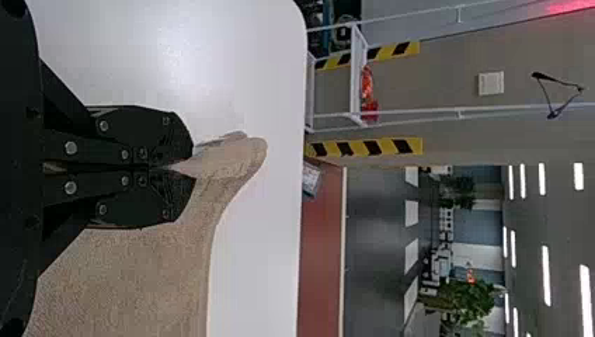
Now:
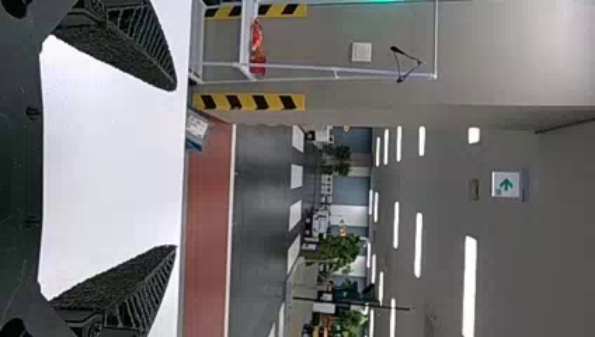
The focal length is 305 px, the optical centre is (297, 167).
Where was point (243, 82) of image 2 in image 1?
[354, 128]
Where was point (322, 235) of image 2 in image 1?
[444, 279]
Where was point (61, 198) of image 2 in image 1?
out of view
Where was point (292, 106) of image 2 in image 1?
[408, 150]
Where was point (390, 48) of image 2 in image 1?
[532, 75]
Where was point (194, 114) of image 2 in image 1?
[306, 164]
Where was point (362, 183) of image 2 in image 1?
[491, 217]
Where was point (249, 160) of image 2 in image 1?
[359, 200]
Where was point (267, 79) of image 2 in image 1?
[379, 124]
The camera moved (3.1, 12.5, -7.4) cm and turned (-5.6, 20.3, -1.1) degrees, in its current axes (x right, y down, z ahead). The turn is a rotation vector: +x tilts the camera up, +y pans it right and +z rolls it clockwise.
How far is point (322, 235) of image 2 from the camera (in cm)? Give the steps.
In image 1: (444, 279)
Lens distortion: small
With the camera's turn undone = (444, 279) rotated by (5.6, -20.3, 1.1) degrees = (322, 239)
Disparity in y = 239 - 235 = 4 px, too small to triangulate
Depth ≈ 941.2 cm
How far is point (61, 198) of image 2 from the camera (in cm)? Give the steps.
In image 1: out of view, so can't triangulate
Depth ≈ 27.0 cm
